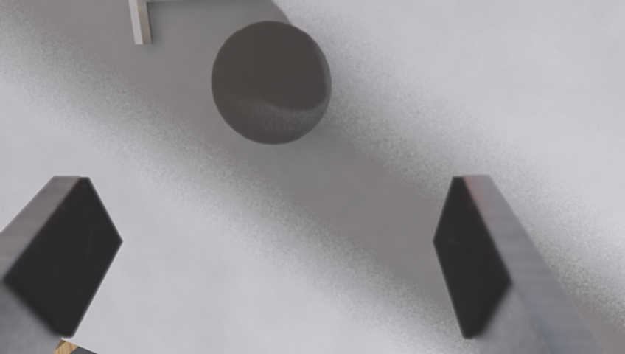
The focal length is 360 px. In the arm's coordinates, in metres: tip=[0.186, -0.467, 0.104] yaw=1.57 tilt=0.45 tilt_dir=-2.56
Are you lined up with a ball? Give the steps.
Ball: at (271, 82)
Going straight down, the gripper lands at: (338, 139)
Gap right in the image: about -0.013 m
Gap up in the image: about 0.027 m
Image right, in the arm's axes = (cos(yaw), sin(yaw)) = (cos(1.57), sin(1.57)) = (0.001, 1.000)
Image up, in the arm's axes = (-sin(yaw), cos(yaw)) = (-1.000, 0.001)
Move = gap right * image right + gap up * image up = -0.013 * (0.001, 1.000) + 0.027 * (-1.000, 0.001) = (-0.027, -0.013) m
Target = tip + move = (0.186, -0.467) + (-0.027, -0.013) = (0.159, -0.480) m
Length of the move = sqrt((-0.027)^2 + (-0.013)^2) = 0.030 m
Lined up (within 0.02 m)? 0.030 >= 0.02, so no
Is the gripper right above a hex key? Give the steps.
Hex key: at (142, 21)
Going straight down, the gripper lands at: (338, 139)
Gap right in the image: about -0.085 m
Gap up in the image: about 0.049 m
Image right, in the arm's axes = (cos(yaw), sin(yaw)) = (cos(1.57), sin(1.57)) = (0.001, 1.000)
Image up, in the arm's axes = (-sin(yaw), cos(yaw)) = (-1.000, 0.001)
Move = gap right * image right + gap up * image up = -0.085 * (0.001, 1.000) + 0.049 * (-1.000, 0.001) = (-0.049, -0.085) m
Target = tip + move = (0.186, -0.467) + (-0.049, -0.085) = (0.137, -0.552) m
Length of the move = sqrt((-0.049)^2 + (-0.085)^2) = 0.098 m
Lined up (within 0.02 m)? 0.098 >= 0.02, so no
